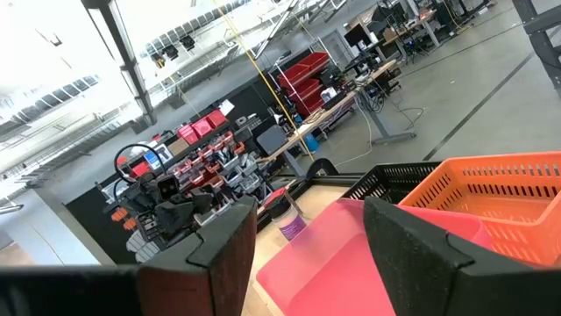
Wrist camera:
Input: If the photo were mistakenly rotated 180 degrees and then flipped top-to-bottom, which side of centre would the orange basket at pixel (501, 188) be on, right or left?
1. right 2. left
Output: 2
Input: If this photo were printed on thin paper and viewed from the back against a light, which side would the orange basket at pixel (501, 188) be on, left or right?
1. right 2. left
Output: 2
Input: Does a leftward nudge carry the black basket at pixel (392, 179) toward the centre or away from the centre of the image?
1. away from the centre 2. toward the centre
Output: 2
